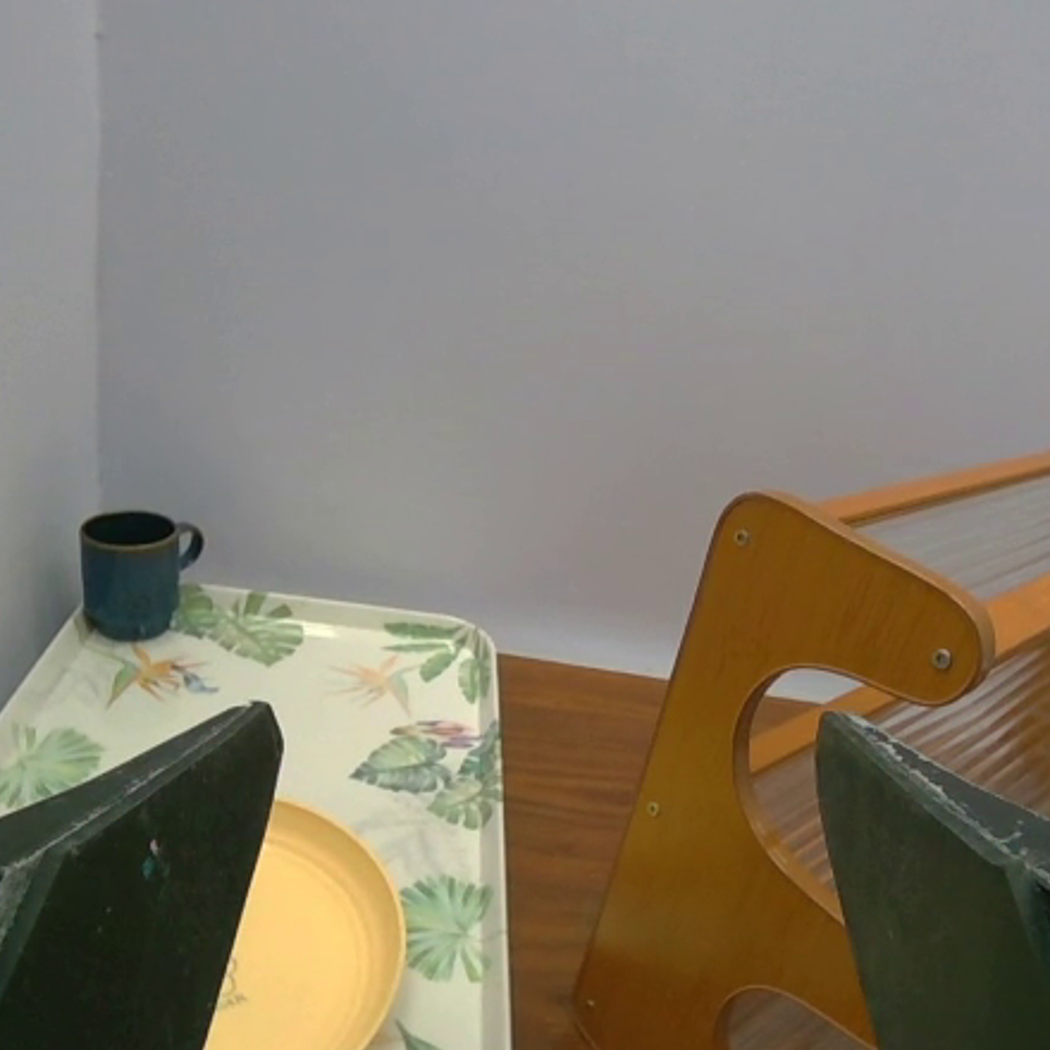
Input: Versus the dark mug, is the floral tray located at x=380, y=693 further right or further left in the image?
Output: right
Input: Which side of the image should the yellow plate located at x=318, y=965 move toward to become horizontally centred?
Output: right
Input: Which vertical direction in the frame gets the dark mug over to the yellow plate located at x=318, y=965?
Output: down
